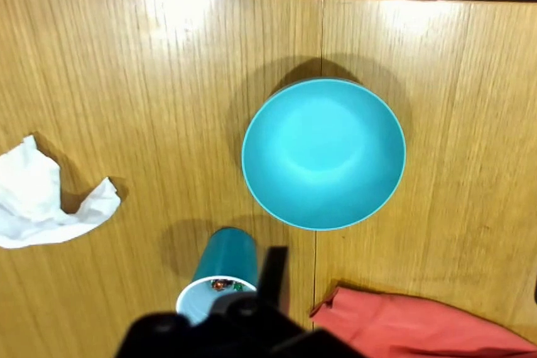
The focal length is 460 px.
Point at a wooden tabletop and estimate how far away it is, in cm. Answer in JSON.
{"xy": [485, 142], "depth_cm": 58.0}
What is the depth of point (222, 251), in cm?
56.3
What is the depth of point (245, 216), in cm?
60.4
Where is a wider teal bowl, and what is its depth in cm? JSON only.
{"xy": [322, 154], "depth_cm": 55.7}
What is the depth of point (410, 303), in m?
0.704
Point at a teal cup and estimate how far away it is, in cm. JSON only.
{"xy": [225, 258], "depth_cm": 54.9}
